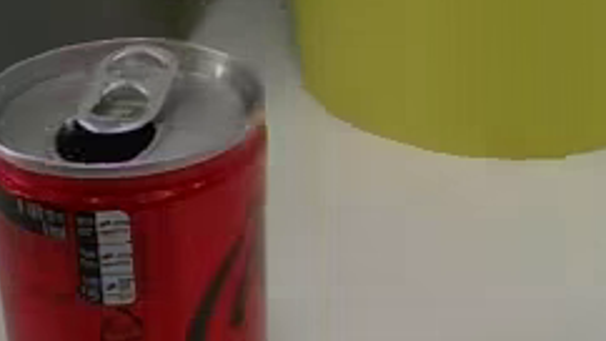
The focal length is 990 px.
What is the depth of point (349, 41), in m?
0.37
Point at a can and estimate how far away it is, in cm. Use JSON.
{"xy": [128, 221], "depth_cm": 15.7}
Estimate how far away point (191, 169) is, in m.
0.16
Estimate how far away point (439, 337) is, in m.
0.28
